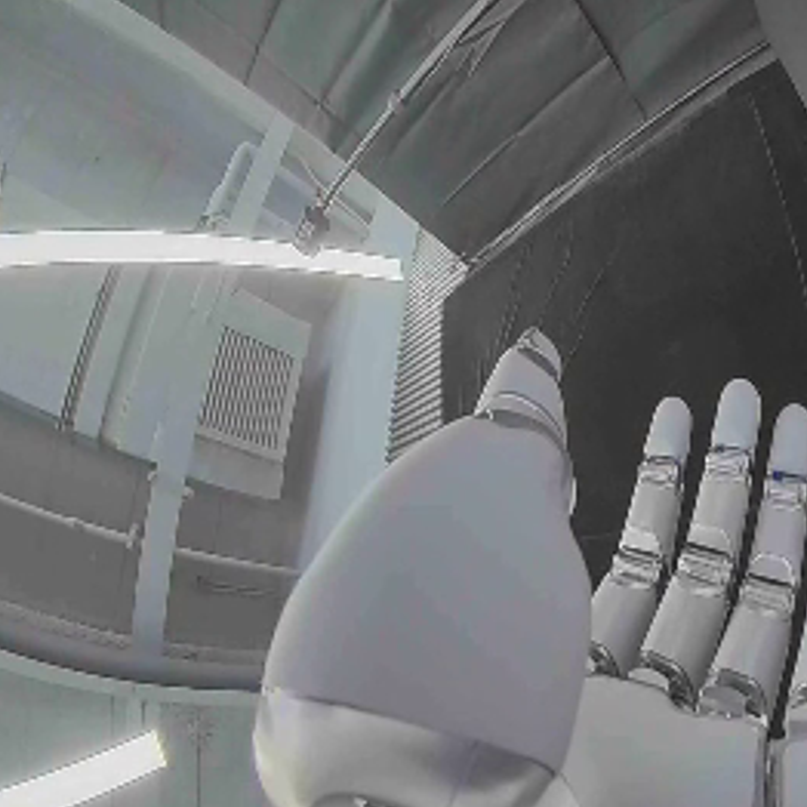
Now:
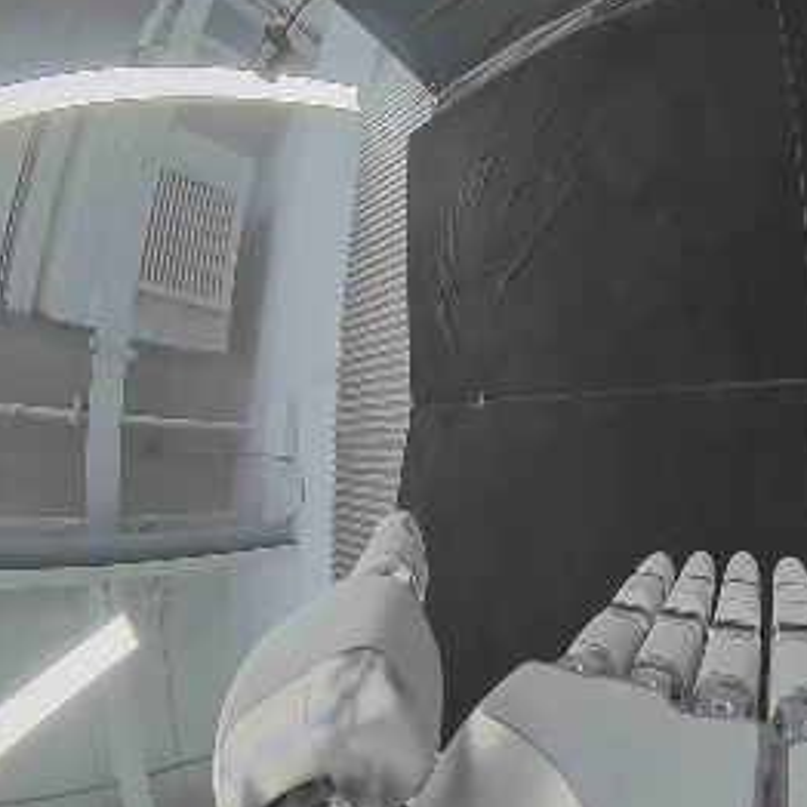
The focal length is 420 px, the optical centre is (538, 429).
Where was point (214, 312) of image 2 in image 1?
[269, 461]
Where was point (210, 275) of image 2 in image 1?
[267, 427]
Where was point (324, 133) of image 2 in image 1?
[374, 304]
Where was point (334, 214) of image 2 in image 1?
[380, 376]
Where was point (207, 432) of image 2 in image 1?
[258, 574]
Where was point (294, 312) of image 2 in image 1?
[343, 468]
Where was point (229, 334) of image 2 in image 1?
[282, 483]
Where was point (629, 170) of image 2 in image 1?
[639, 313]
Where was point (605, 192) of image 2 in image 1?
[617, 337]
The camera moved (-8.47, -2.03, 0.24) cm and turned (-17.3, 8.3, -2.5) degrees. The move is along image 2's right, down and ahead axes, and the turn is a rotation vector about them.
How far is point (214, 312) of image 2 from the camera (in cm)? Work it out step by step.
Match in image 1: (269, 461)
Lens distortion: too large to triangulate
Estimated depth ≈ 160.1 cm
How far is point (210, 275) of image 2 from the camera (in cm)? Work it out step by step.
Match in image 1: (267, 427)
Lens distortion: too large to triangulate
Estimated depth ≈ 157.4 cm
